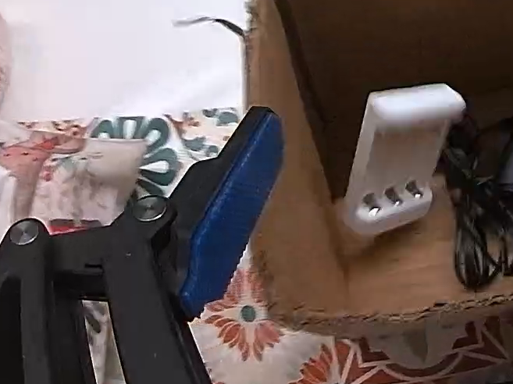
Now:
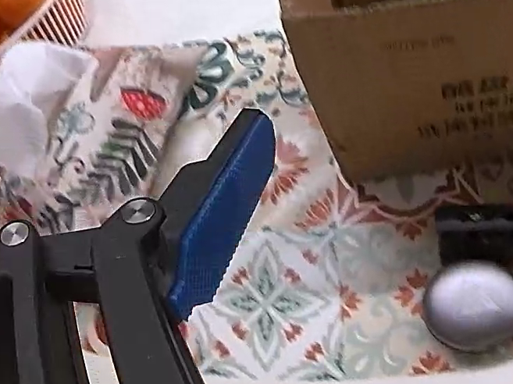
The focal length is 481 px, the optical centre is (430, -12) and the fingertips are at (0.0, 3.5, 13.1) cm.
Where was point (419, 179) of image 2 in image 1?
[433, 332]
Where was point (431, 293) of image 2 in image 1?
out of view
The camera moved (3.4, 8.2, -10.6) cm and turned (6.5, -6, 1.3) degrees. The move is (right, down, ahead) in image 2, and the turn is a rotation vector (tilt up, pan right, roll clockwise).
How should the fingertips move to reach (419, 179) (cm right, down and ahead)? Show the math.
Match in image 1: (433, 332)
Lens distortion: too large to triangulate
Depth ≈ 29.0 cm
Right of the camera ≈ -0.7 cm
Down from the camera ≈ 12.2 cm
Offset = (right, down, depth) - fingertips = (-0.7, 12.2, 29.0) - (0.0, 3.5, 13.1) = (-0.7, 8.7, 15.9) cm
Would the fingertips close on that exact spot? no
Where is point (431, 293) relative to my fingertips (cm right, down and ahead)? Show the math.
Match in image 1: out of view, so can't triangulate
Depth ≈ 21.0 cm
Right of the camera ≈ 0.0 cm
Down from the camera ≈ 15.6 cm
Offset = (right, down, depth) - fingertips = (0.0, 15.6, 21.0) - (0.0, 3.5, 13.1) = (0.0, 12.1, 7.9) cm
Would the fingertips close on that exact spot? no
